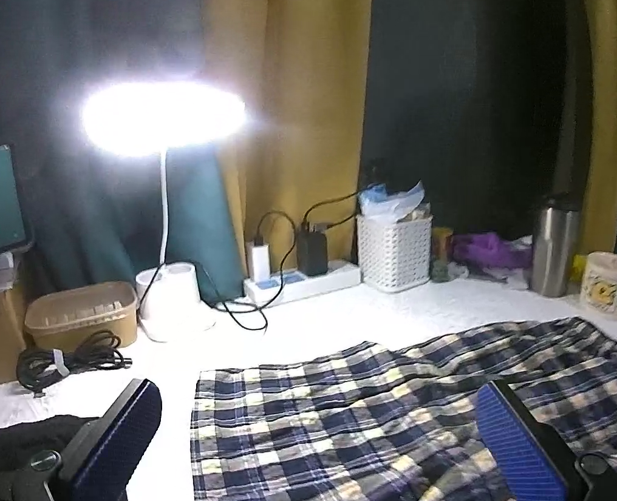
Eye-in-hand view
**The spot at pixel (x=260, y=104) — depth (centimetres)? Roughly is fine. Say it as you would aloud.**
fifty-three centimetres

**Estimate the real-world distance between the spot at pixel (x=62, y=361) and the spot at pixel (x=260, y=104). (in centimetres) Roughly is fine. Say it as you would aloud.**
forty-four centimetres

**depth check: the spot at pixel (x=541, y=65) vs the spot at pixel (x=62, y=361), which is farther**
the spot at pixel (x=541, y=65)

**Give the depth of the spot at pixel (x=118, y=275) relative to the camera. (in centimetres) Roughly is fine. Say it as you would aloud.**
fifty-one centimetres

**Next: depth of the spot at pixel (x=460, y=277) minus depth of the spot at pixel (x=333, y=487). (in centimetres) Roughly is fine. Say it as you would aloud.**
forty centimetres

